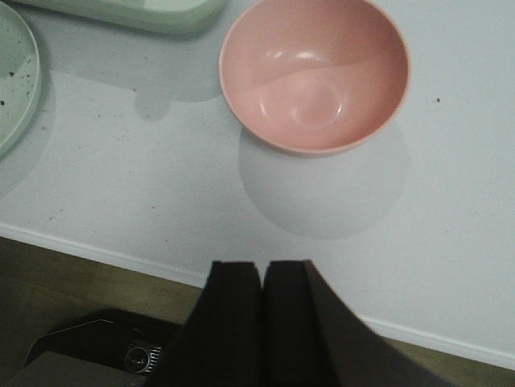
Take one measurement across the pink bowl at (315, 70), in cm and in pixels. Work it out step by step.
True size: about 13.3 cm
Edge pixels: (220, 76), (409, 76)
Apparent size = 409 - 220 = 189 px
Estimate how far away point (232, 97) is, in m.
0.284
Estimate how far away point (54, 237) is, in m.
0.306
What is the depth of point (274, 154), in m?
0.319
